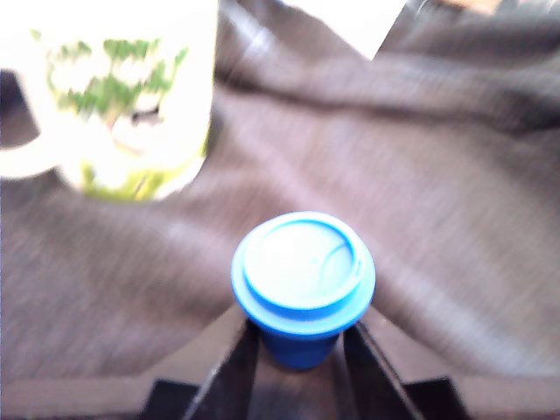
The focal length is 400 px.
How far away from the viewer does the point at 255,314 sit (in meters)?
0.080

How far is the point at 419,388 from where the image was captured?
67 millimetres

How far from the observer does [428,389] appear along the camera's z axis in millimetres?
64

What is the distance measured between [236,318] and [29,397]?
0.057m

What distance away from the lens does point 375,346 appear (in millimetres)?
91

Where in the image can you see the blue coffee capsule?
(304, 283)

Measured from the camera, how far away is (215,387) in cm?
8.3

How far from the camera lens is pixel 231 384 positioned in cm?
9.4

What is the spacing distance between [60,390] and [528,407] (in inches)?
2.52

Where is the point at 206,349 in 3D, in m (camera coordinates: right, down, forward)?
(-0.017, 0.032, 0.091)

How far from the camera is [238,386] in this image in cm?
10.0

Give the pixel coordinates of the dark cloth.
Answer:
(420, 201)

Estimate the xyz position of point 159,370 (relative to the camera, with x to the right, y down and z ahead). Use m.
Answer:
(-0.026, 0.034, 0.083)

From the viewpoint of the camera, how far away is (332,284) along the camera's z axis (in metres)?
0.082
